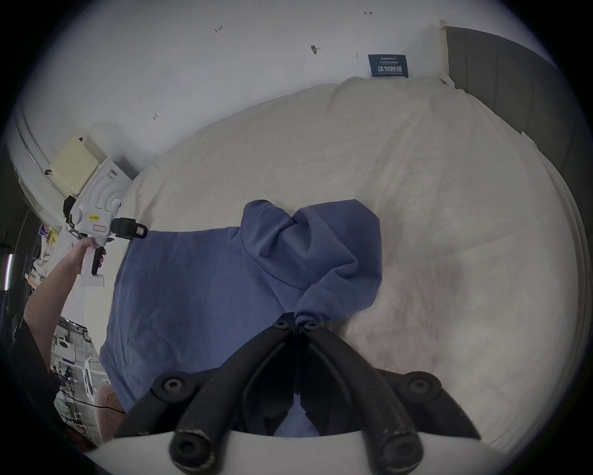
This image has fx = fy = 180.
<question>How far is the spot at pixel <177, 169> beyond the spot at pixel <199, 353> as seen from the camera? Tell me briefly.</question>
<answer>33.6 centimeters behind.</answer>
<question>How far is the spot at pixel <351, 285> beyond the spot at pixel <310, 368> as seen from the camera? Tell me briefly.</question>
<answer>5.0 centimeters behind.</answer>
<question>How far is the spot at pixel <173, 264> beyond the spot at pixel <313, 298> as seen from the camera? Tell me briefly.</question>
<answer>11.9 centimeters behind.</answer>
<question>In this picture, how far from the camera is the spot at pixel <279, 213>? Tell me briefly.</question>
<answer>Its depth is about 17.5 centimeters.</answer>
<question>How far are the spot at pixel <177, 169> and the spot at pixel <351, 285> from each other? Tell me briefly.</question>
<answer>Close to 65.1 centimeters.</answer>
